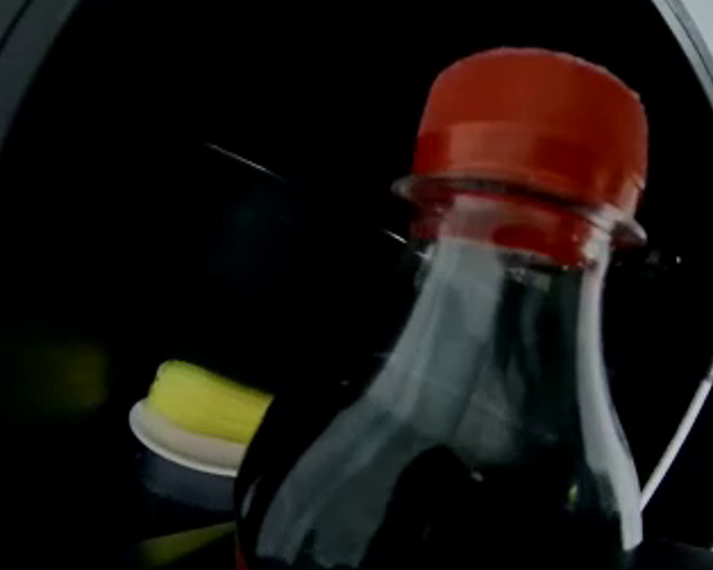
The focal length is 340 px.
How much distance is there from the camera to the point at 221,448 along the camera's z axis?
252 millimetres

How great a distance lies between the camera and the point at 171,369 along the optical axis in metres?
0.265

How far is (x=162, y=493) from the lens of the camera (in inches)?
8.44

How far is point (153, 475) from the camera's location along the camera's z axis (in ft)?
0.717

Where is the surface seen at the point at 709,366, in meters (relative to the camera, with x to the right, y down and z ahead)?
(0.224, 0.043, 0.148)

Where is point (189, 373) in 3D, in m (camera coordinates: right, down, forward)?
(-0.142, 0.070, 0.271)

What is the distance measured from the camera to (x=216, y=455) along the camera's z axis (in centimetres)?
24.5

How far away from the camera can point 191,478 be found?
227 mm

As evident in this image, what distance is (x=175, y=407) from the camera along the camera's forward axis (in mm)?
249

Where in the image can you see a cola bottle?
[453, 518]

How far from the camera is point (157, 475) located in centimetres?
22.0
